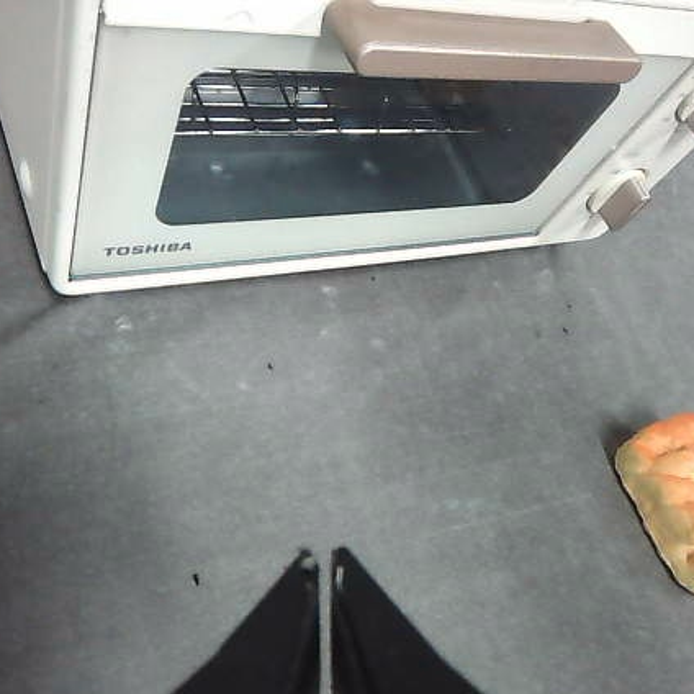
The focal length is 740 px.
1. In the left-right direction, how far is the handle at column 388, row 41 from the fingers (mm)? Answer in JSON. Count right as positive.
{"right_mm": 20}
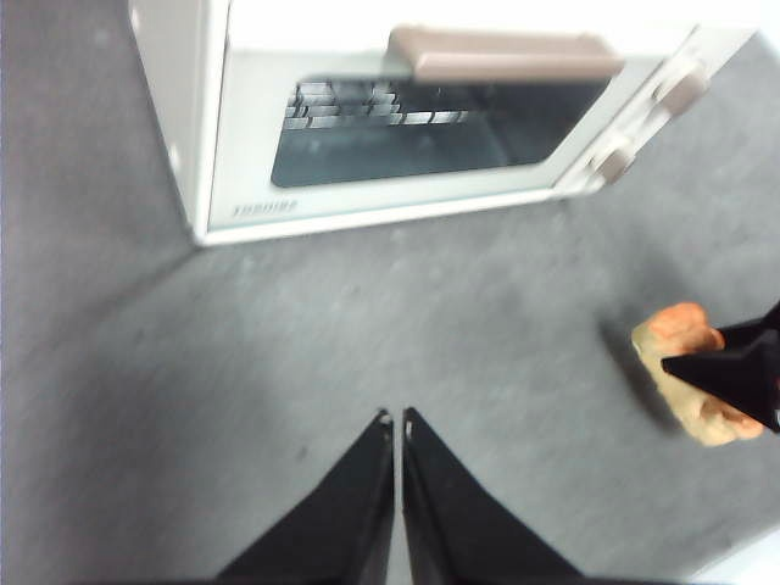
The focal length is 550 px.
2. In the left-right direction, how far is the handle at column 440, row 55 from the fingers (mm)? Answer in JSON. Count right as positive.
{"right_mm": 18}
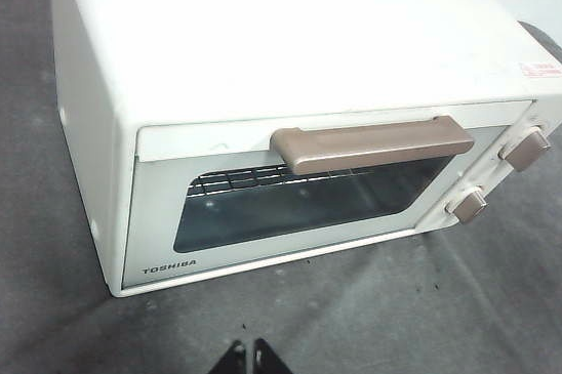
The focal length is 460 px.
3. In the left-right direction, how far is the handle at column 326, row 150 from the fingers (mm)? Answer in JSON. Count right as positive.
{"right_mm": 40}
